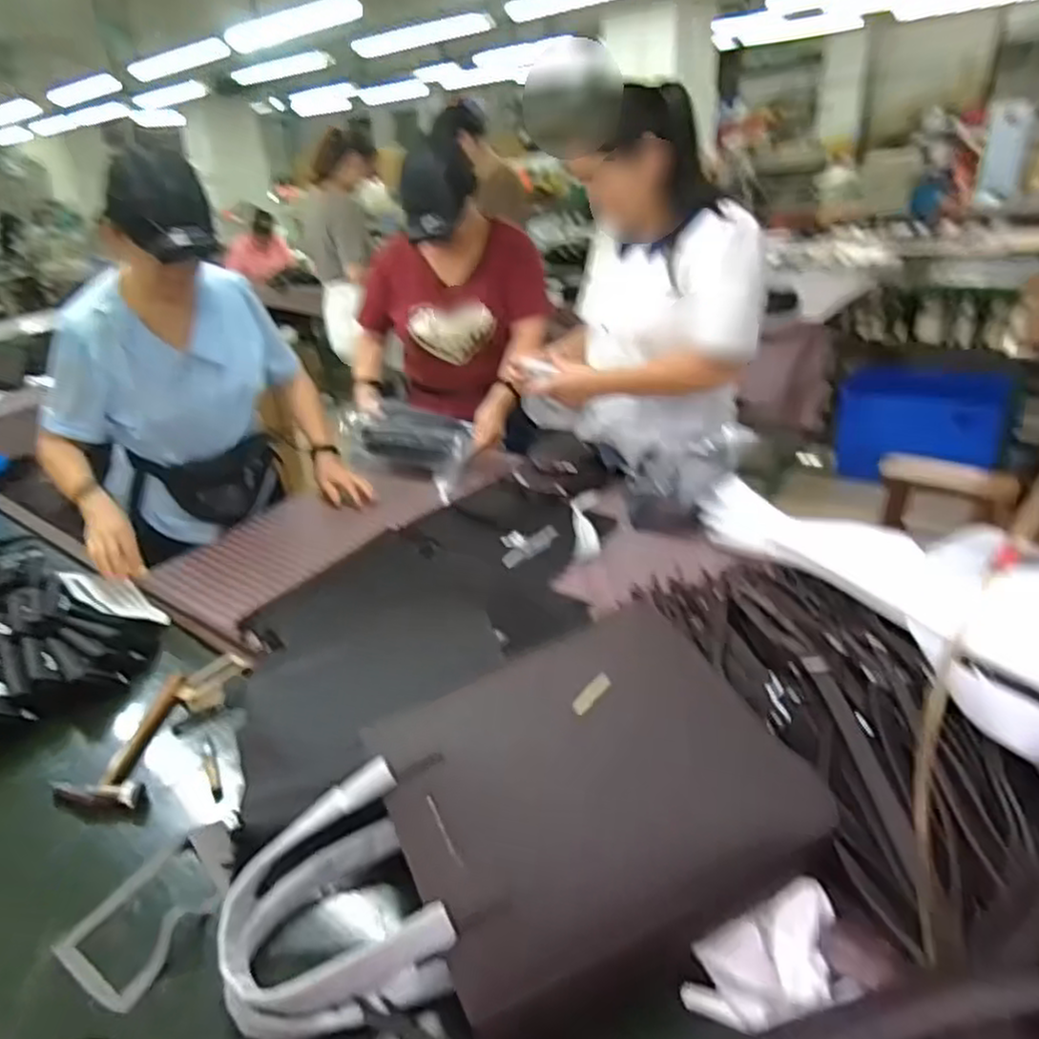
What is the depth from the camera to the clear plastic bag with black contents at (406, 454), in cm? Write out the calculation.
Edges: (340, 417), (466, 469)
True span across the view ~ 30.1 cm
Apparent span = sqrt((466 - 340)**2 + (469 - 417)**2) = 136 px
Focal length ~ 710 px
Distance = focal length * true span / apparent span = 710 * 30.1 / 136 = 157.1 cm
